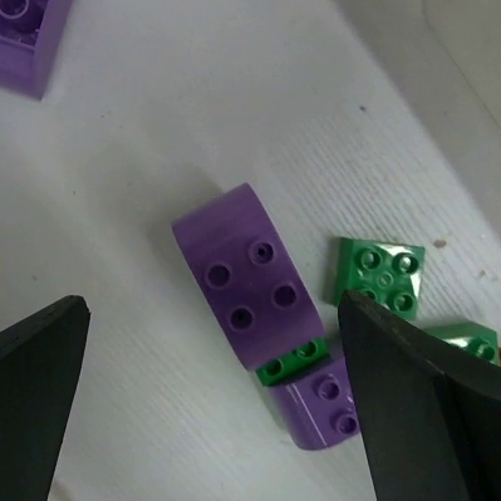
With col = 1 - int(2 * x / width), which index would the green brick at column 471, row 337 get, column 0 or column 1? column 0
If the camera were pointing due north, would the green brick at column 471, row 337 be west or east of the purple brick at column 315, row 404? east
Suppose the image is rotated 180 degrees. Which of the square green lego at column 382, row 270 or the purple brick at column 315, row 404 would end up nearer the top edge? the purple brick
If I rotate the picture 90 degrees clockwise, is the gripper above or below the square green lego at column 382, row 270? above
